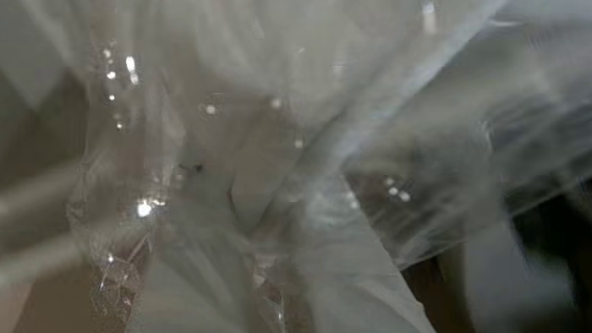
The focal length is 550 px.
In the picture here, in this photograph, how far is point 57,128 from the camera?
49.4 cm

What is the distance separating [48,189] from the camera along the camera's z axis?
0.382 m

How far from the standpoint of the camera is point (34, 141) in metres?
0.478

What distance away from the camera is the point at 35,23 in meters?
0.461

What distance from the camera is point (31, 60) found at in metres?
0.480

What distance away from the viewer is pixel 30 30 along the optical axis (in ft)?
1.521

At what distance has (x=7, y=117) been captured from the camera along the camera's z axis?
468 mm

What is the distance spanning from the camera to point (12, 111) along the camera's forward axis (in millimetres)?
477
